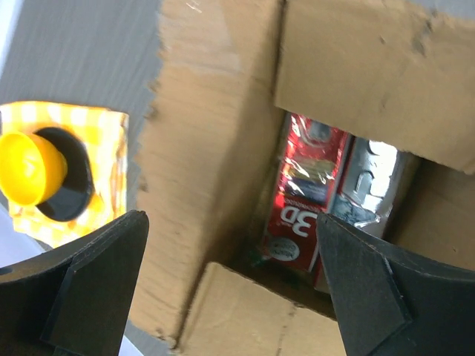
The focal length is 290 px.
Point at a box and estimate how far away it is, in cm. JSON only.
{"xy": [378, 70], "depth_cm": 14.5}
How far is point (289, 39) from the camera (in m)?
0.158
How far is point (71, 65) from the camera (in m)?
0.438
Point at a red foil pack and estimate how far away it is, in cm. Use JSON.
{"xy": [315, 148], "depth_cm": 27.7}
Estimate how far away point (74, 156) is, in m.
0.433
